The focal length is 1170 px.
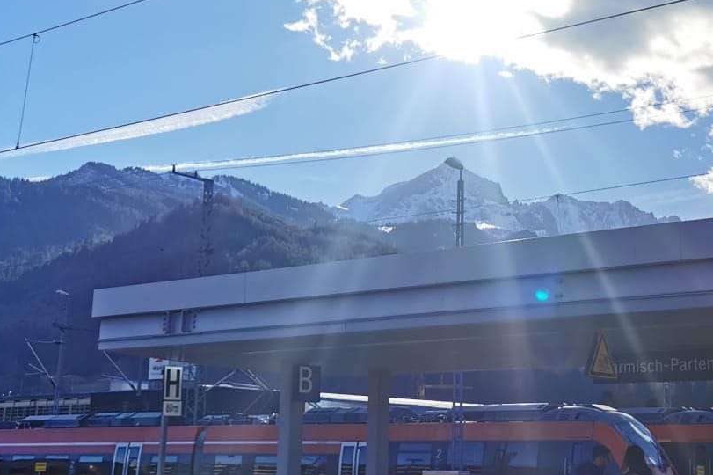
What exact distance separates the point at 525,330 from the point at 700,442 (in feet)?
48.9

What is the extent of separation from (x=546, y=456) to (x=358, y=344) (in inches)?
559

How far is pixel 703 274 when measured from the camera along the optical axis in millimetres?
11699

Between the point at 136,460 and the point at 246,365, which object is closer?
the point at 246,365

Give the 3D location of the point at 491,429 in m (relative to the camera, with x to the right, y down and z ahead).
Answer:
(3.51, 4.92, 30.49)

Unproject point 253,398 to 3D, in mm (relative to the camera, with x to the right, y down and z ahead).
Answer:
(-3787, 6065, 46232)

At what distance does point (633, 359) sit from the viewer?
1439cm

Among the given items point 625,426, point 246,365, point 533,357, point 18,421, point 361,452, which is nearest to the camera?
point 533,357

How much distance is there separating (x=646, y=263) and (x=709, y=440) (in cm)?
1704

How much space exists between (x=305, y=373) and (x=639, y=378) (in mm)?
5033

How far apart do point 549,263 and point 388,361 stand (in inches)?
245

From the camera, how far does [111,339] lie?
1864 centimetres

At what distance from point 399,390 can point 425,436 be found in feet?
103

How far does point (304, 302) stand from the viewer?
15417mm

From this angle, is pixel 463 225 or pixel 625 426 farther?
pixel 463 225

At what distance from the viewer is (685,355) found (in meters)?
14.1

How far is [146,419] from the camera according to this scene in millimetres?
38073

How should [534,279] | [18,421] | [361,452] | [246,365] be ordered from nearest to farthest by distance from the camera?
[534,279] < [246,365] < [361,452] < [18,421]

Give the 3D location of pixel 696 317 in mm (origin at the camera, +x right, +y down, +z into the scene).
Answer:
(3763, 895, 12775)

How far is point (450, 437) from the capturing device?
31248mm

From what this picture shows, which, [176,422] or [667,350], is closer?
[667,350]

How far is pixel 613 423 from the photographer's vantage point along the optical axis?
92.1ft

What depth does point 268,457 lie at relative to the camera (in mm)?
35093
